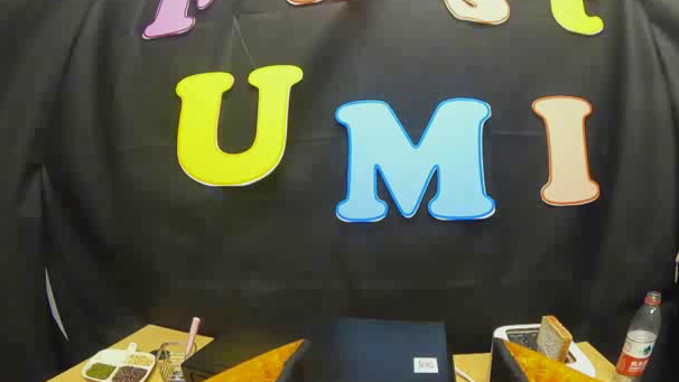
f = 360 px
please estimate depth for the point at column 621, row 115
I'd say 684 millimeters.
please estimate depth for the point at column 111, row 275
I'd say 805 millimeters.
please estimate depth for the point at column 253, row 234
I'd say 782 millimeters.
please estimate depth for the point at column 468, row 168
I'd say 742 millimeters.
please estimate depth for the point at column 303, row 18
I'd say 796 millimeters.
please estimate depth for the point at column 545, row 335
I'd say 436 millimeters.
